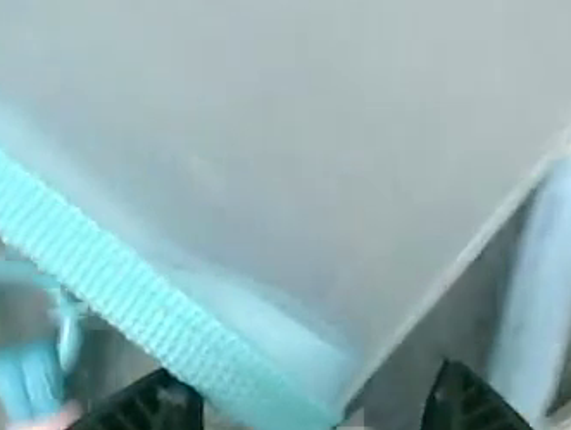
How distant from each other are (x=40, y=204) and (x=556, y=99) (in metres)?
0.094

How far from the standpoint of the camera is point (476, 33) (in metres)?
0.144

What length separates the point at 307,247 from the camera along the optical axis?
0.148 m

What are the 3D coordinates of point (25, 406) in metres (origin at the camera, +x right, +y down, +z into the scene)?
(-0.049, 0.036, 0.143)

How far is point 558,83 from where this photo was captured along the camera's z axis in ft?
0.482

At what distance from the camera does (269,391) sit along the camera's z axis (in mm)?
122

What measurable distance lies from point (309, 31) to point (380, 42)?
13mm

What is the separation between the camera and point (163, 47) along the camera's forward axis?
0.140 metres

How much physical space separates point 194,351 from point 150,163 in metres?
0.039

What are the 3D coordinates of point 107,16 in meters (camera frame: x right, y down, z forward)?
(-0.031, -0.035, 0.139)

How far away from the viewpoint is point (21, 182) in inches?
4.78

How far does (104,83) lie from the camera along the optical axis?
140 millimetres

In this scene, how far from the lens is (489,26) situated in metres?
0.144

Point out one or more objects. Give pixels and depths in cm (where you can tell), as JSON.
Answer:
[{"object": "teal zipper ring", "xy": [9, 328]}, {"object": "blue pen", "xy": [556, 261], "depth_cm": 14.5}]

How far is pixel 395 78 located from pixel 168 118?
0.042 metres
